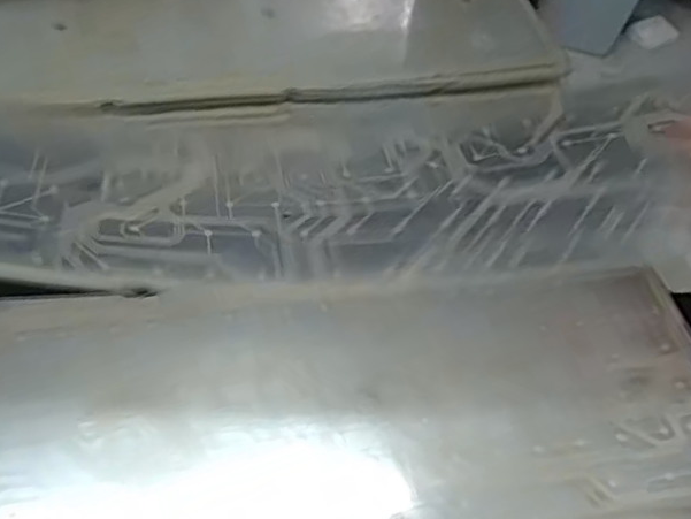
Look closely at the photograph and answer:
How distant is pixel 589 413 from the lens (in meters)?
0.350

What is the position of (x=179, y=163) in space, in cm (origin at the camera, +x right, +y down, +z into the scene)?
(-7.4, -4.2, 30.3)

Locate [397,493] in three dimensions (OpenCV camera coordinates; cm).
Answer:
(1.9, 9.9, 30.9)

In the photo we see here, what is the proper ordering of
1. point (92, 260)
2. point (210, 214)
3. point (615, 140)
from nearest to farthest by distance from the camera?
point (92, 260) → point (210, 214) → point (615, 140)

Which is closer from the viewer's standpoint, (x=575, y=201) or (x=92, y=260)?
(x=92, y=260)

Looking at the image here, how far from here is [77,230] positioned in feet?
0.820

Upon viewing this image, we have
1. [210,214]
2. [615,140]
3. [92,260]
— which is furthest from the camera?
[615,140]

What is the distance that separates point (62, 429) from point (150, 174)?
0.119 m

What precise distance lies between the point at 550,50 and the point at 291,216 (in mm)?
229

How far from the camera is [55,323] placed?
0.319m

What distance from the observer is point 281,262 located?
10.39 inches

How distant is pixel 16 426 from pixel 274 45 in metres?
0.253

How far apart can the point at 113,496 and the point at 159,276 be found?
0.105 m

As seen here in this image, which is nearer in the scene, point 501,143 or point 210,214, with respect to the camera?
point 210,214

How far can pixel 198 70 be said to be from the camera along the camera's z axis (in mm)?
389

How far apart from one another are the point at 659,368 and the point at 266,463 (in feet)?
0.635

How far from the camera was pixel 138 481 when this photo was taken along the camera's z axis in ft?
0.951

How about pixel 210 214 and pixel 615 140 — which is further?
pixel 615 140

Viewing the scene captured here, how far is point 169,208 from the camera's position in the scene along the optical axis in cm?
27.5

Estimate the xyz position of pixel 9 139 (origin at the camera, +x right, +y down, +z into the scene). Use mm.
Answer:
(-146, -52, 285)

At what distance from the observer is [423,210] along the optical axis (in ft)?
0.968

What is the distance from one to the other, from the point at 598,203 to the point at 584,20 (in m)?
0.279

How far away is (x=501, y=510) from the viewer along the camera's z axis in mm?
319
